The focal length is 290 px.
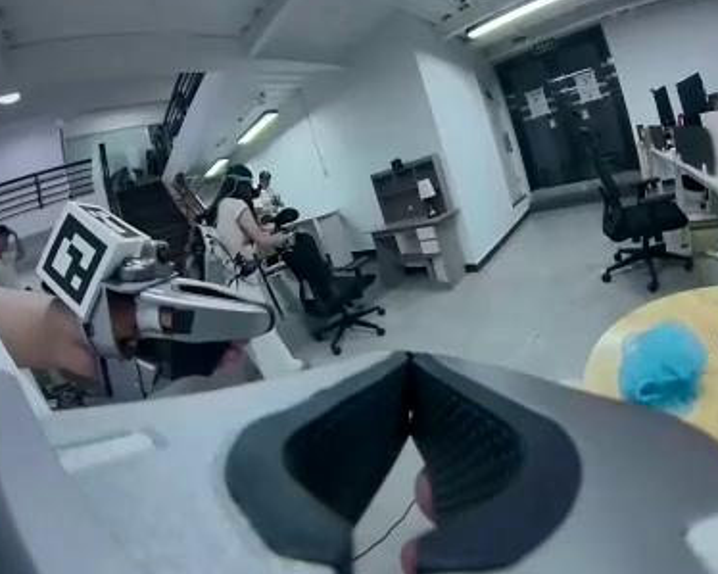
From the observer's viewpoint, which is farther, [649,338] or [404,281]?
[404,281]

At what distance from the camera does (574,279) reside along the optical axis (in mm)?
1941

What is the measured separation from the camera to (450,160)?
8.383 feet

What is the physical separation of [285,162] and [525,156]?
13.378ft

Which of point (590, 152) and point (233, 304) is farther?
point (590, 152)

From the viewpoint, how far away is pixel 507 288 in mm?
2295

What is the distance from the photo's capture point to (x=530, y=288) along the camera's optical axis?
6.997 ft

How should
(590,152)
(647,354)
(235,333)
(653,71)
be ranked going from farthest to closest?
(653,71)
(590,152)
(647,354)
(235,333)

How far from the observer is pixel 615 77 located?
8.019ft

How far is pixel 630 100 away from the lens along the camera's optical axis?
2.46 metres

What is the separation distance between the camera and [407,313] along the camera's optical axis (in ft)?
8.55

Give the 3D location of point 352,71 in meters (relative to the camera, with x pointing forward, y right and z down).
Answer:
(2.794, -0.162, -2.471)

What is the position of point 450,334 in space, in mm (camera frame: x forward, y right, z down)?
(2064, 645, 363)

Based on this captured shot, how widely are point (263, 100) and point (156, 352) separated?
14.535 ft

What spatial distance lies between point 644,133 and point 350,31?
3517 millimetres

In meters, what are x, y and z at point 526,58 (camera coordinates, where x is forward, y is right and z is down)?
(3.187, 2.650, -3.585)

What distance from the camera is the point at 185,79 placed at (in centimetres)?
380.8

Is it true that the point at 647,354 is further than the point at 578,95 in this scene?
No

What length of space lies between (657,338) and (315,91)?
4.17m

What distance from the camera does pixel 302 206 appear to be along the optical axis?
448.1 cm

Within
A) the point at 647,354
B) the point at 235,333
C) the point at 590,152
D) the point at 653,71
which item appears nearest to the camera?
the point at 235,333

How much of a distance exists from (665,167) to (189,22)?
4693mm

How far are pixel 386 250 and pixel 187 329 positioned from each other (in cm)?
310.0
